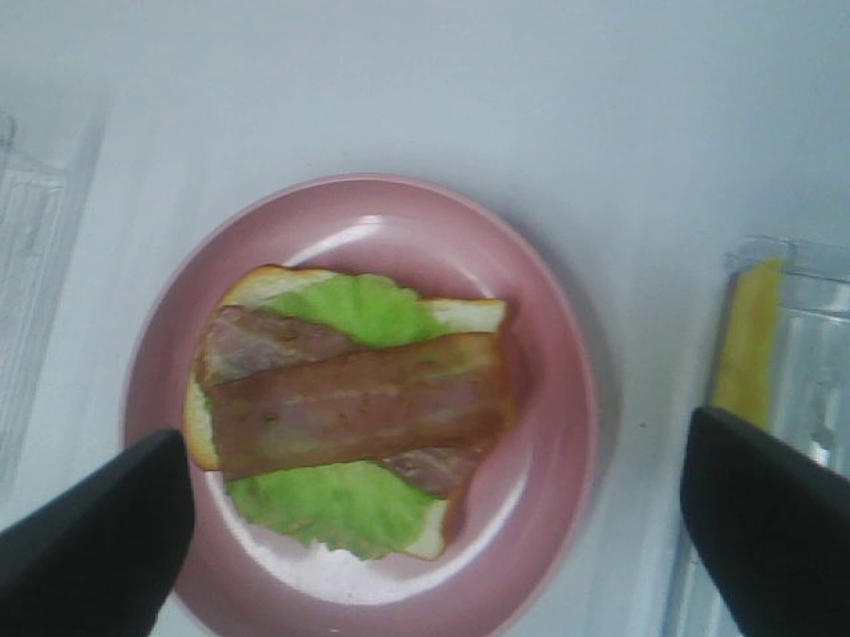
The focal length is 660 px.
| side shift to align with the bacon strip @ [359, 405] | left 24 millimeters |
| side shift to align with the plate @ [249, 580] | left 73 millimeters |
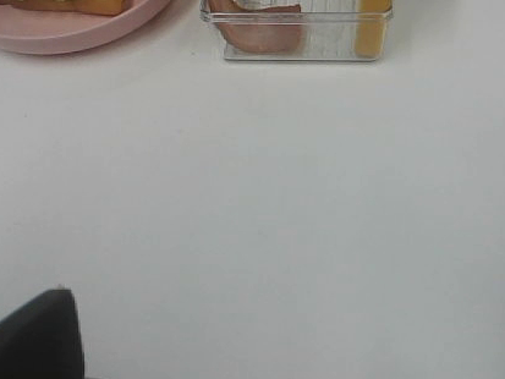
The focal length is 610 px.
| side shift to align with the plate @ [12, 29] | left 212 millimeters |
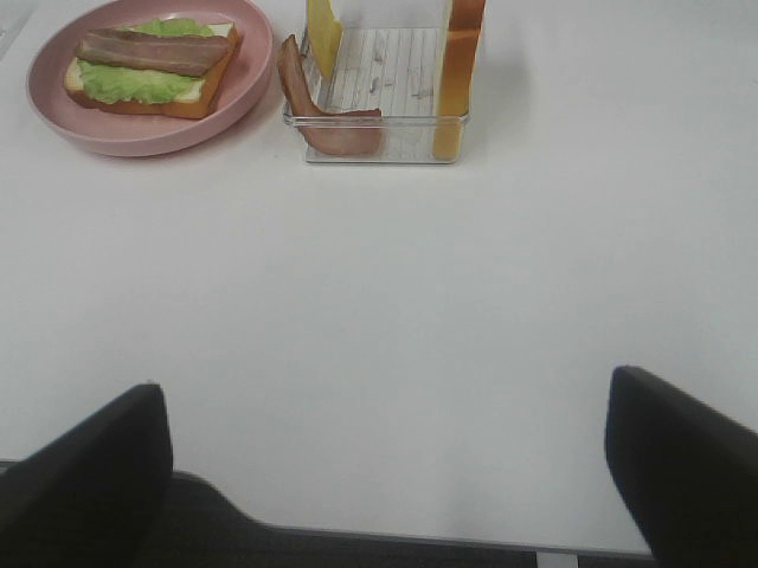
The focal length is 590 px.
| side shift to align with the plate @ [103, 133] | left 211 millimeters |
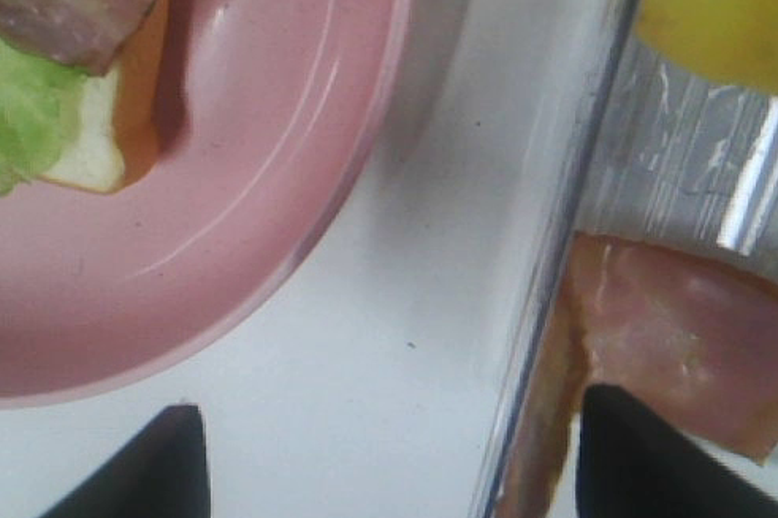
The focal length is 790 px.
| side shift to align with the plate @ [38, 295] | left 77 millimeters |
